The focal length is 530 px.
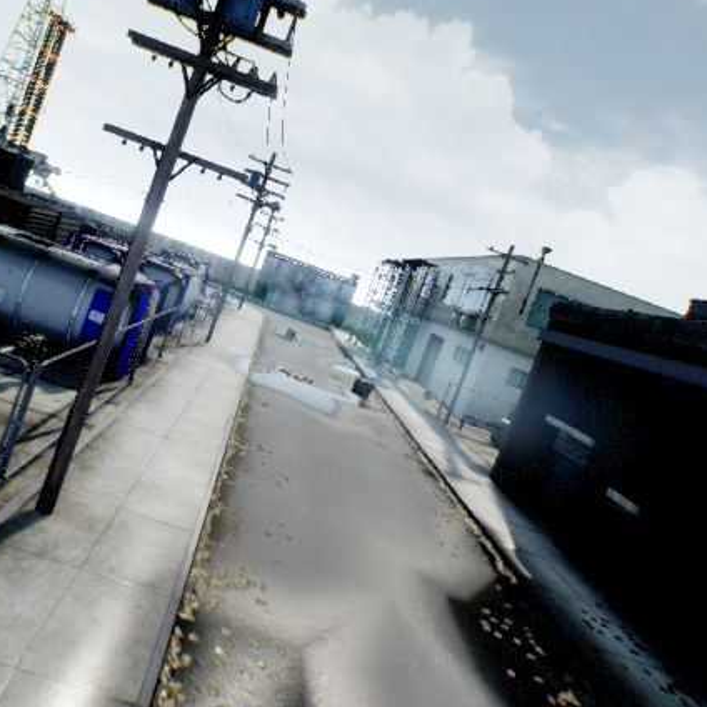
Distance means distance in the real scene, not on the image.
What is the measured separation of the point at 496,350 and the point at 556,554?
16.3 m

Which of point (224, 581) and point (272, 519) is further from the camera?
point (272, 519)

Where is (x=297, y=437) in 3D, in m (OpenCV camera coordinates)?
(-1.91, 2.69, 17.84)

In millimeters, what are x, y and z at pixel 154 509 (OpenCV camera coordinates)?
(-3648, 2794, 9742)

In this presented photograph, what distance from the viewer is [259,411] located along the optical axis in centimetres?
1906

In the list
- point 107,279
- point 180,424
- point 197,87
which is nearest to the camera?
point 197,87

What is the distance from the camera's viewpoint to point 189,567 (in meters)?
8.60

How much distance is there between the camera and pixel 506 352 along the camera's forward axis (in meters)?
31.3

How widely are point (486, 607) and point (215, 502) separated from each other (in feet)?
19.5

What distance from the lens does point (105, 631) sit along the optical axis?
6.71 metres

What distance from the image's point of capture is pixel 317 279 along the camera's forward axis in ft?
209

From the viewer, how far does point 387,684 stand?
8.37 m

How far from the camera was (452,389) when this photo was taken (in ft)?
112

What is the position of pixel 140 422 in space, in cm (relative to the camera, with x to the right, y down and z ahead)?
(-540, 172, 1327)

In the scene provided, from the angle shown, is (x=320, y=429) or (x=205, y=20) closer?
(x=205, y=20)

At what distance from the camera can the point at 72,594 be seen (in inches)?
276

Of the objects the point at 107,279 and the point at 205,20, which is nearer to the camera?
the point at 205,20

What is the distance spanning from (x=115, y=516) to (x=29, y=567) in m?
1.97

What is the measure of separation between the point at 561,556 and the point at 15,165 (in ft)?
139

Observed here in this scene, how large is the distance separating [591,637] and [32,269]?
16.7 metres

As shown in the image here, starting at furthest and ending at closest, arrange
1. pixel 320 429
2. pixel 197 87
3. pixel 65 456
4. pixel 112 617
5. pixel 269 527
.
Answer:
pixel 320 429 > pixel 269 527 > pixel 65 456 > pixel 197 87 > pixel 112 617

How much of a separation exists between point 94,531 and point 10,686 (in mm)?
3023

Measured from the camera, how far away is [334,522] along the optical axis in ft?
42.0
